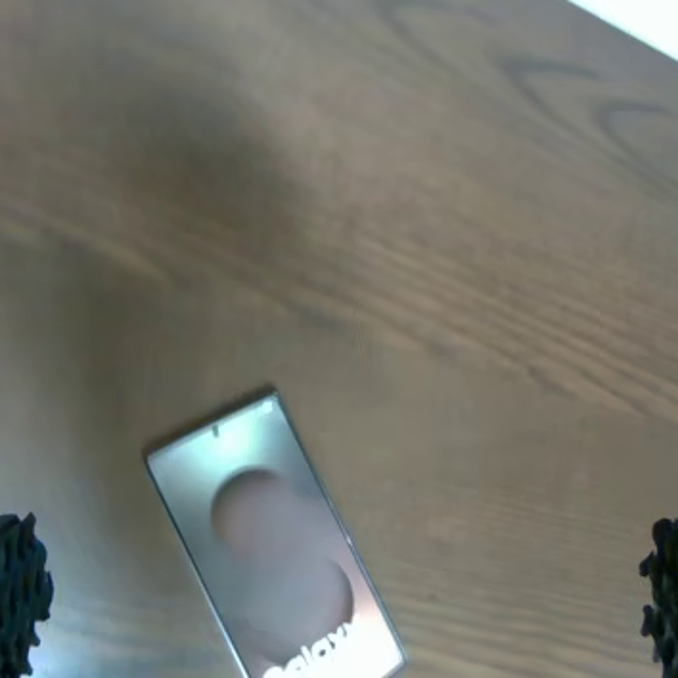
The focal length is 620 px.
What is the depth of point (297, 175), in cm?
39.0
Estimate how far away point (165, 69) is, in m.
0.37
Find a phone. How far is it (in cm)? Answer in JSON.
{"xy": [297, 604], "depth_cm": 32.1}
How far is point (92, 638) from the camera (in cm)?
28.6
